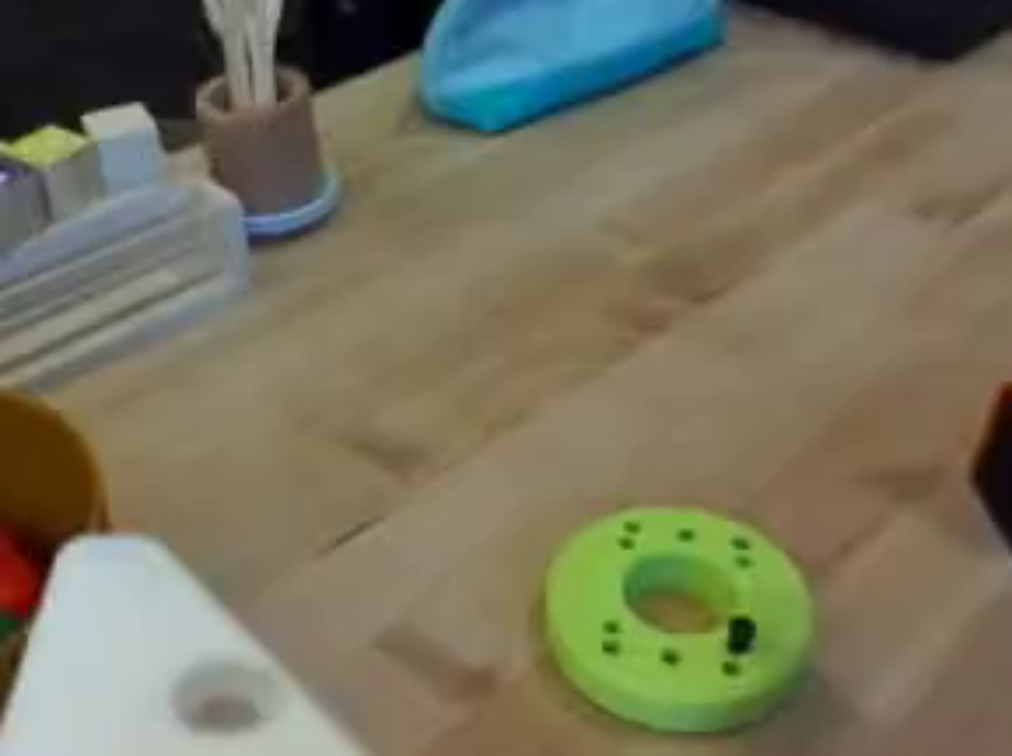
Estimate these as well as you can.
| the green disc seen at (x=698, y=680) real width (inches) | 3 |
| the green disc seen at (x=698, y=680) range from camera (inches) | 16 |
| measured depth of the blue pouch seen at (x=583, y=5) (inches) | 30 |
